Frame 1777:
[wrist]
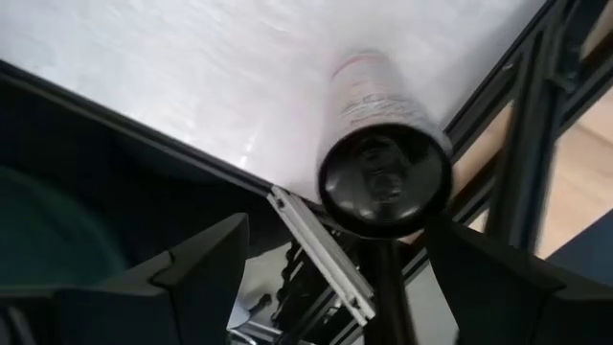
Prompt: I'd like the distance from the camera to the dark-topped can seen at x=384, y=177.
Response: 4.7 inches, roughly.

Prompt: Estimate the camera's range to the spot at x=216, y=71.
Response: The spot at x=216, y=71 sits about 10.3 inches away.

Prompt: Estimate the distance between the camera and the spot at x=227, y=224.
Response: Somewhere near 3.6 inches.

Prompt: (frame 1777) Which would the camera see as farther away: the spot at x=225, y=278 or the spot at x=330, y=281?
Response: The spot at x=330, y=281 is the more distant one.

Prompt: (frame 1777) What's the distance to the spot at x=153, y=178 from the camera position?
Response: 13.5 inches from the camera.

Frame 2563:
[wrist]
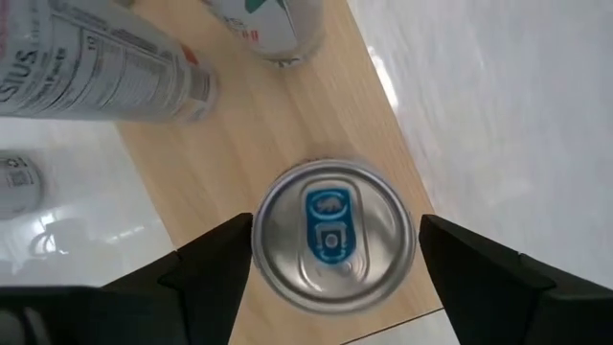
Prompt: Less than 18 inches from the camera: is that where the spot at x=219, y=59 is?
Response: yep

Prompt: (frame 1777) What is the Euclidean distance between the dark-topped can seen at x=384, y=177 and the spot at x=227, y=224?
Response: I get 2.4 inches.

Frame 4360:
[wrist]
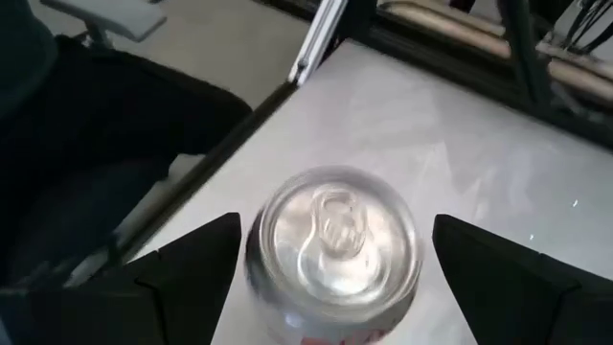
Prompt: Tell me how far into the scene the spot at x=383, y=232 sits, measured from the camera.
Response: Roughly 4.2 inches from the viewpoint.

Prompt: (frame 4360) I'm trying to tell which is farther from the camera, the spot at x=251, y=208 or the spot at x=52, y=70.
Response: The spot at x=52, y=70 is deeper.

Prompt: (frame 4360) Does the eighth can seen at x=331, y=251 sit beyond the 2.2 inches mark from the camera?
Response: yep

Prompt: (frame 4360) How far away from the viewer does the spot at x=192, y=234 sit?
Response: Roughly 3.3 inches.

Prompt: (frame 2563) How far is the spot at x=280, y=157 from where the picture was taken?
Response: 9.1 inches from the camera.

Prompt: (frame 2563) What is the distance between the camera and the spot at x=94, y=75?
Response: I'd estimate 4.5 inches.

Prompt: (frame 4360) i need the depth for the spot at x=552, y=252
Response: Roughly 9.8 inches.

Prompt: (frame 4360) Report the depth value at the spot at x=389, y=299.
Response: Around 3.6 inches.

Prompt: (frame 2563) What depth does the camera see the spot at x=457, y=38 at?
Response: I'd say 10.1 inches.

